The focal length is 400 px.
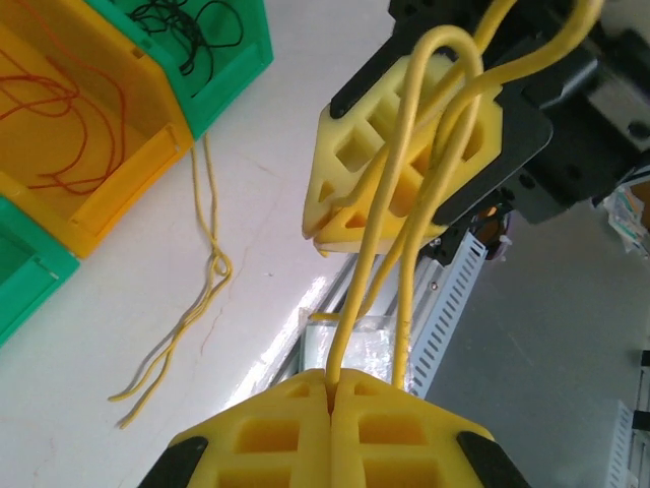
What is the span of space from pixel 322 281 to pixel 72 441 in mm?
224

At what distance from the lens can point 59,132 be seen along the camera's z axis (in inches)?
11.42

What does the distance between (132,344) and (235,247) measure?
109 mm

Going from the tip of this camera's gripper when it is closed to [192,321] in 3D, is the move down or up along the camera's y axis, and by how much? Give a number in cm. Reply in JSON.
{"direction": "down", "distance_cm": 2.5}

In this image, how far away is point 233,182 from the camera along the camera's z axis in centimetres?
35.6

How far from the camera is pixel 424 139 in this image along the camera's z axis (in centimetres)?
10.9

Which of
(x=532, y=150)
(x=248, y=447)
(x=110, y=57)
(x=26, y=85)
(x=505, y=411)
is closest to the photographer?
(x=248, y=447)

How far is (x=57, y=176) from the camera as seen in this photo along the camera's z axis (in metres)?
0.283

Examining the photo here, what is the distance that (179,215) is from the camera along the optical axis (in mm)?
326

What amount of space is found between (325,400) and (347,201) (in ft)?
0.188

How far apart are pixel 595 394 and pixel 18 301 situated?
0.685 metres

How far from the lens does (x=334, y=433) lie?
0.064m

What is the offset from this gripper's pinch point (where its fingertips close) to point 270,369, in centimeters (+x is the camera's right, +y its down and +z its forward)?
(-4.8, 7.2, 24.4)

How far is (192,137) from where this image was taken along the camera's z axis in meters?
0.308

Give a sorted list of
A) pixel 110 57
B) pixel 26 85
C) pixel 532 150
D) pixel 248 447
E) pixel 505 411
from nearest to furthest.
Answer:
pixel 248 447 < pixel 532 150 < pixel 110 57 < pixel 26 85 < pixel 505 411

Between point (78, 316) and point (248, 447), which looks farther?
point (78, 316)

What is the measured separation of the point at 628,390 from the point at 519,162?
707 millimetres

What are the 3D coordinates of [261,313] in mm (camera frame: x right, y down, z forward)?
(-55, 60, 344)

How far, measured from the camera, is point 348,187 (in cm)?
11.5

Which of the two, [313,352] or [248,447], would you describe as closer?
[248,447]

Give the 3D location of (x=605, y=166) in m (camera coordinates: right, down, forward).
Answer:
(0.088, -0.024, 0.125)

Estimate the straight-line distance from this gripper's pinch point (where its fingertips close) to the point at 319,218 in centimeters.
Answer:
4.9

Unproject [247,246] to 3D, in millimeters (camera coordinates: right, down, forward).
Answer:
(-68, 3, 350)

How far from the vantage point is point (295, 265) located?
1.213ft

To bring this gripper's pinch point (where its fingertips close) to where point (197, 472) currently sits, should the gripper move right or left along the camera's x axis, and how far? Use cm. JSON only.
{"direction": "left", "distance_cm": 1.9}

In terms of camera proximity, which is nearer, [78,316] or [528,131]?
[528,131]

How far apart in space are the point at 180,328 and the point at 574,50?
0.963 feet
